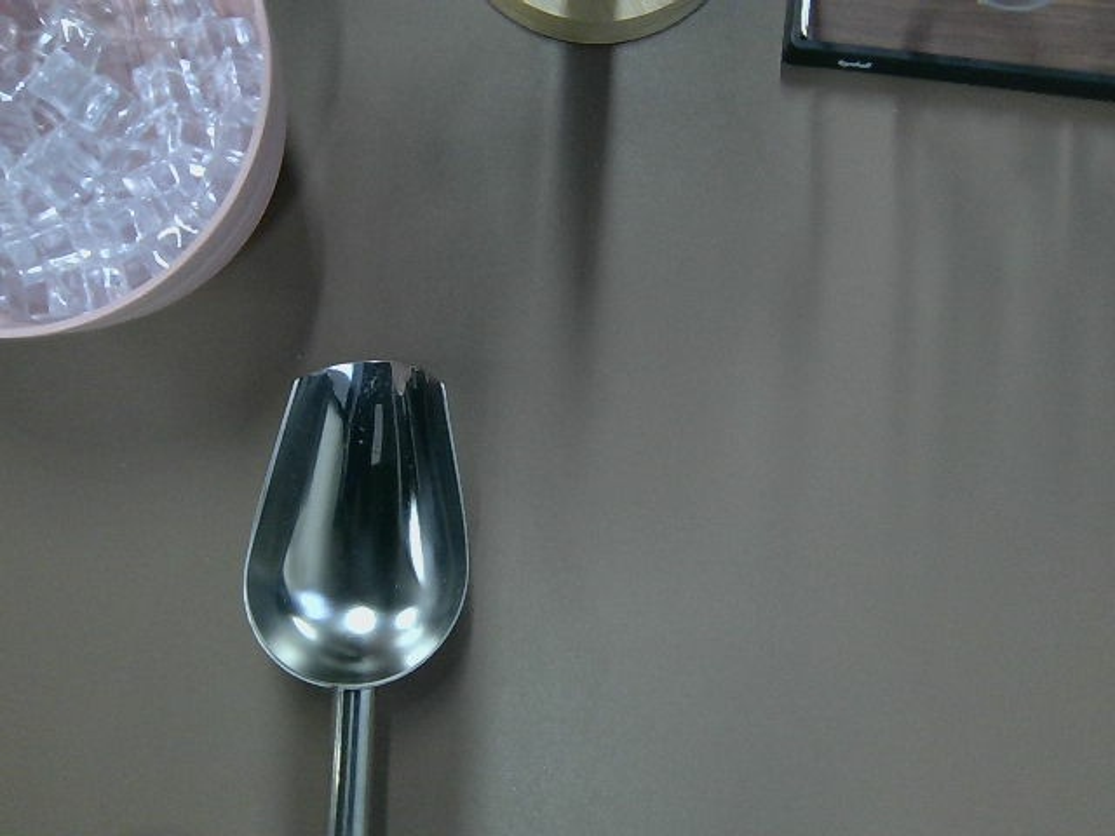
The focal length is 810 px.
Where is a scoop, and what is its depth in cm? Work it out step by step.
Position in the image: (358, 552)
Endpoints: (245, 575), (457, 617)
Span in pixels = √((457 − 245)² + (617 − 575)²) = 216 px
Physical span ≈ 9.4 cm
Depth = focal length × physical span ÷ span in pixels = 810 × 9.4 ÷ 216 = 35.2 cm
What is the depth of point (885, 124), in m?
0.393
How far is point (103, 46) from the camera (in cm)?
35.4
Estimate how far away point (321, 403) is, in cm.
36.9
